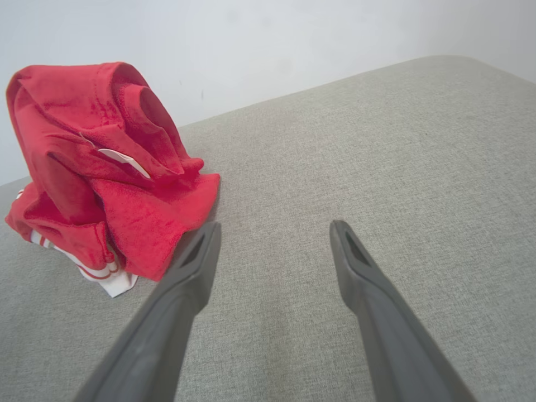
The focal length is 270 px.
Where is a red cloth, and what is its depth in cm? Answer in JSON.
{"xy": [112, 214], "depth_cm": 19.7}
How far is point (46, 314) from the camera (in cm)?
22.6
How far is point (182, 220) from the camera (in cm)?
21.4
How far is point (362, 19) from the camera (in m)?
0.528
